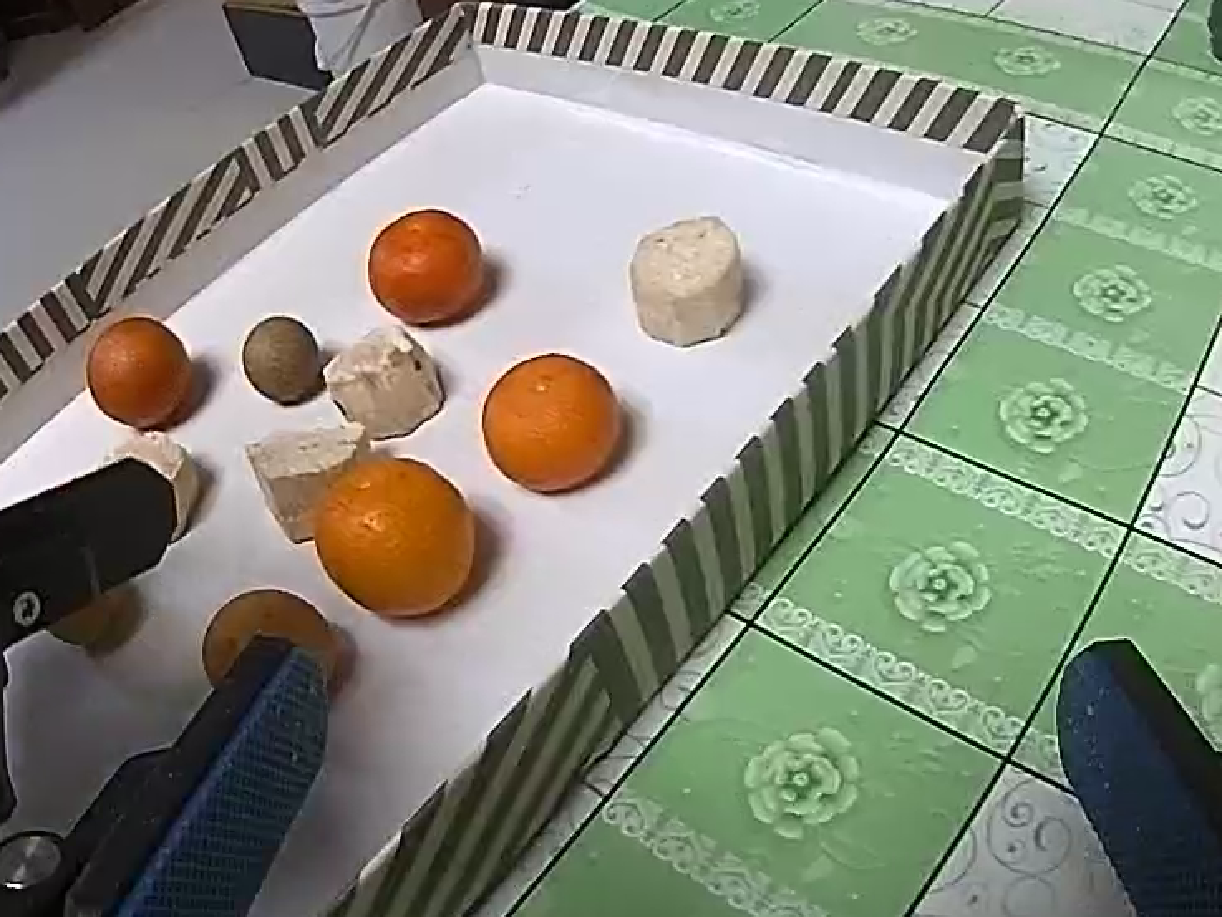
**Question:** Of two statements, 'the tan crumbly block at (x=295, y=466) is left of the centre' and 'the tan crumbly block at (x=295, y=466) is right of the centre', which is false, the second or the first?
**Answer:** The second

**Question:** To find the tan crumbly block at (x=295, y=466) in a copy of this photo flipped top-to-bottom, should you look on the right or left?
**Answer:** Left

